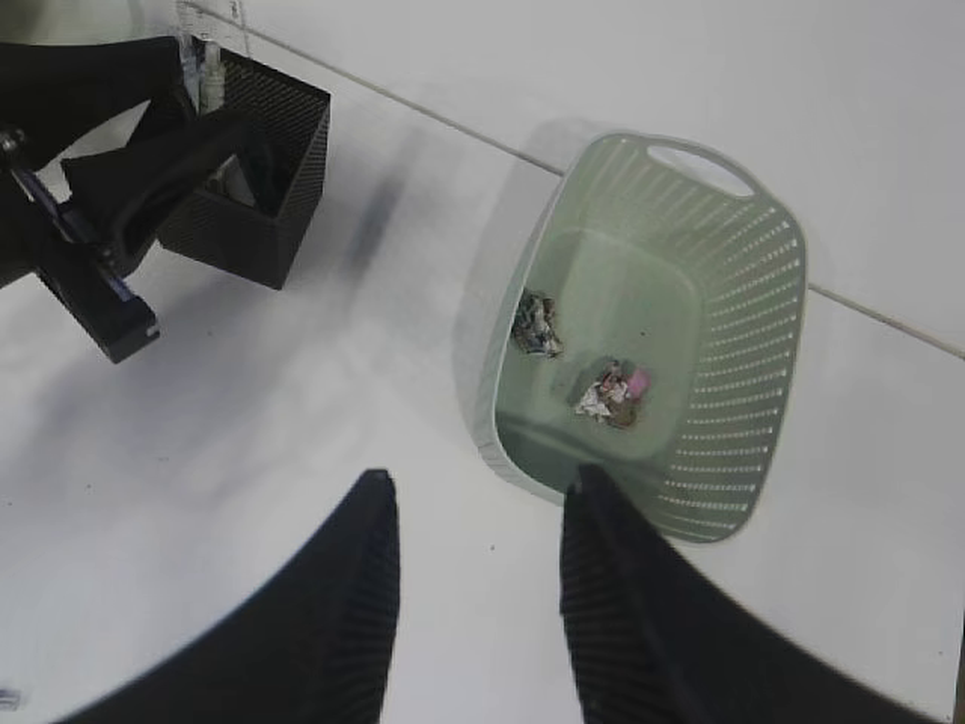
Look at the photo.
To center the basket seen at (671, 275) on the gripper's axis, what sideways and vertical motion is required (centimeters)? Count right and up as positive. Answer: [13.6, -9.7]
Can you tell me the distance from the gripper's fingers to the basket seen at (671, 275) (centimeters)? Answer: 40.3
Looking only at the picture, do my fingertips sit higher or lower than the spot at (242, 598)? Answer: higher
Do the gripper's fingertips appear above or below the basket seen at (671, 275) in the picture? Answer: below
